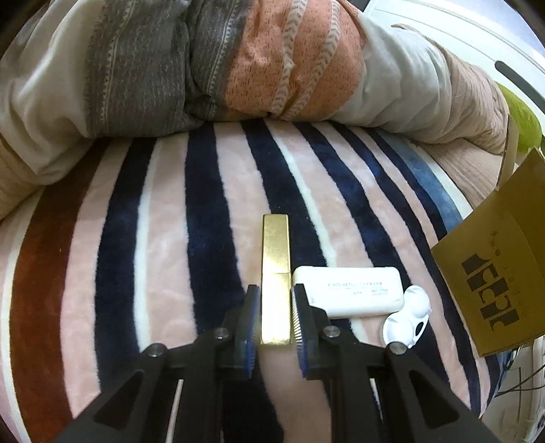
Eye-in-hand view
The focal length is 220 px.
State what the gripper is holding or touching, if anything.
The gripper appears to have a slim, shiny gold-coloured bar between its left fingers.
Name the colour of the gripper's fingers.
Black
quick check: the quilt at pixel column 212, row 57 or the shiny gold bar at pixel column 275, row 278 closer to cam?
the shiny gold bar
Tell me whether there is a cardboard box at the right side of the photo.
Yes, part of a brown cardboard box is visible on the right.
